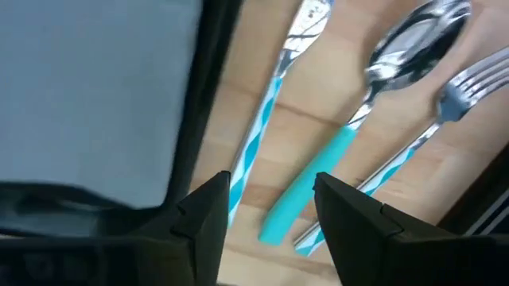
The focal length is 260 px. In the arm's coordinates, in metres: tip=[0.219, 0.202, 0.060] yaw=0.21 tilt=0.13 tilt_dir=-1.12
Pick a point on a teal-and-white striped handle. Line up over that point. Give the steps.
Teal-and-white striped handle: at (246, 157)
Spot straight below the gripper: (266, 123)
Offset right in the picture ≈ -0.013 m
Offset up in the picture ≈ -0.025 m
Picture right, in the arm's axes = (cos(yaw), sin(yaw)) = (cos(0.21), sin(0.21)) = (0.978, 0.208)
Picture up, in the arm's axes = (-sin(yaw), cos(yaw)) = (-0.208, 0.978)
Move = offset right × picture right + offset up × picture up = -0.013 × (0.978, 0.208) + (-0.025) × (-0.208, 0.978) = (-0.008, -0.027) m
Goal = tip + move = (0.219, 0.202) + (-0.008, -0.027) = (0.211, 0.175) m
Length of the move = √((-0.008)² + (-0.027)²) = 0.028 m
Already lined up (within 0.02 m)? 0.028 ≥ 0.02, so no
